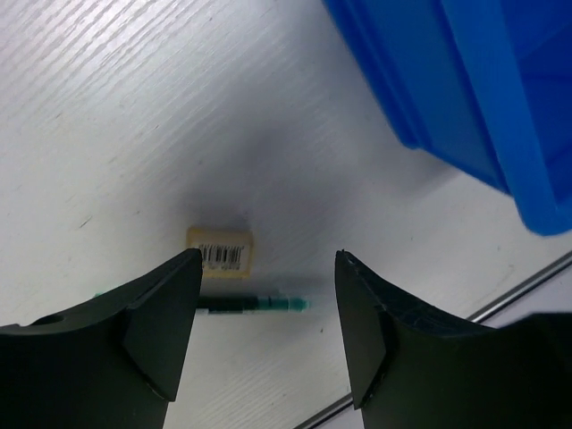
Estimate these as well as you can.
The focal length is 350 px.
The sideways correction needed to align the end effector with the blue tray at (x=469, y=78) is 0.048 m to the right.
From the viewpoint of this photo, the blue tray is 0.077 m away.
